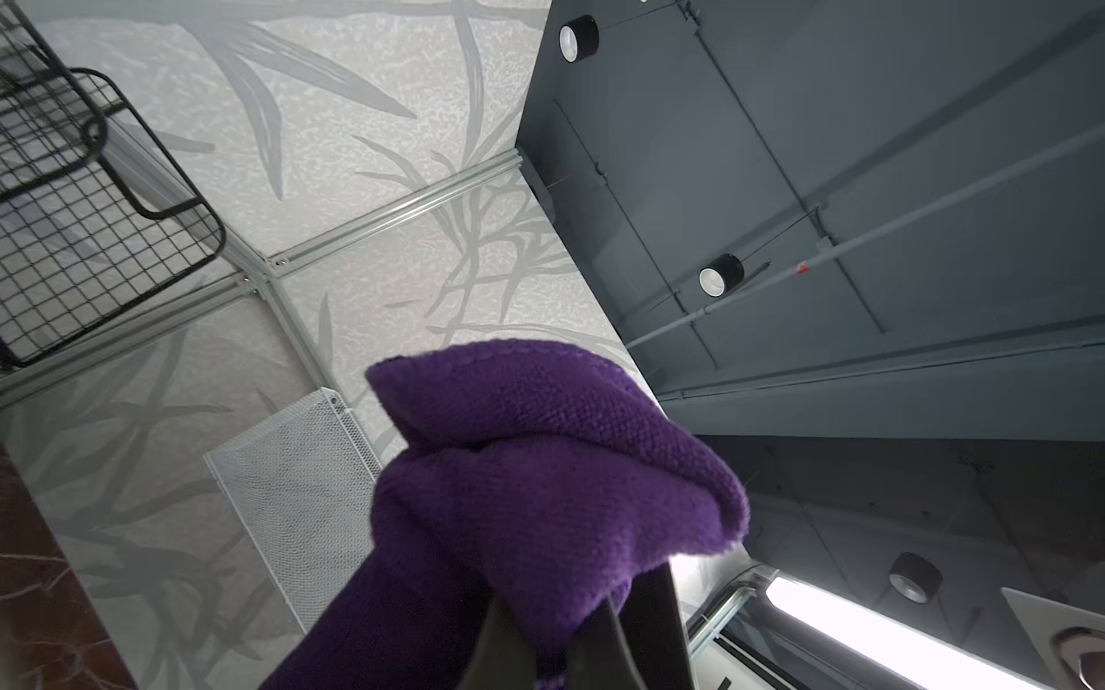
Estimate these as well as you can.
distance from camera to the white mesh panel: 68.0 cm
